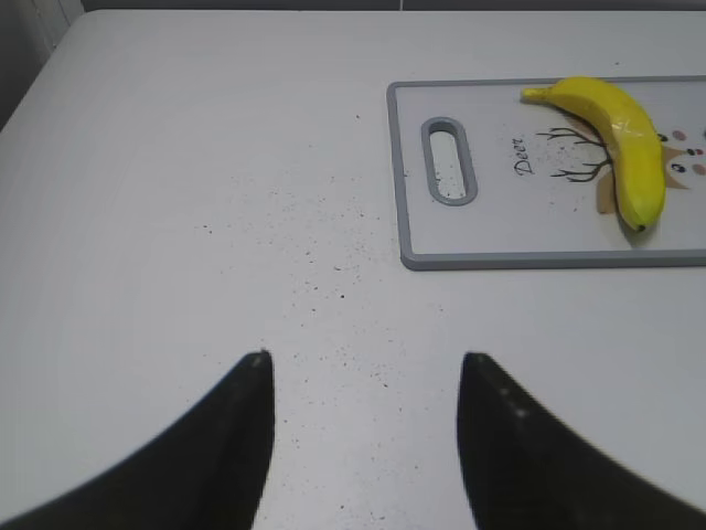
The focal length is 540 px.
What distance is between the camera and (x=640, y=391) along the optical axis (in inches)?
13.67

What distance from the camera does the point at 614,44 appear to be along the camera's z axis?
591 mm

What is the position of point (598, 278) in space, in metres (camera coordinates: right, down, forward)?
(0.178, 0.022, 0.402)

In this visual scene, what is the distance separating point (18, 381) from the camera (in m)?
0.353

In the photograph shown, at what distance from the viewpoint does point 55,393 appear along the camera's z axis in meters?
0.348

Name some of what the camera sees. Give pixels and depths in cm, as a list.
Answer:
- board [405, 178]: 46.0 cm

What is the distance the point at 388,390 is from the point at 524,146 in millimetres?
259

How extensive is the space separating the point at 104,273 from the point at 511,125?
1.206 feet

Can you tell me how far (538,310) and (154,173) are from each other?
334 millimetres

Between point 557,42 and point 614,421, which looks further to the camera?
point 557,42

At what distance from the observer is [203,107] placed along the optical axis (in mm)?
529

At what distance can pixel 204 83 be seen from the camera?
1.814 ft

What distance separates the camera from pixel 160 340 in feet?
1.219

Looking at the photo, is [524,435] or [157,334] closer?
[524,435]

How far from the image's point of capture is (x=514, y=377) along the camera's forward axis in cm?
35.4

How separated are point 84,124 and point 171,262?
0.199m

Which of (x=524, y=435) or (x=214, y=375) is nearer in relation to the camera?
(x=524, y=435)

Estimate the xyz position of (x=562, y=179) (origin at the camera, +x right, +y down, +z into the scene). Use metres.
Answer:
(0.172, -0.058, 0.455)
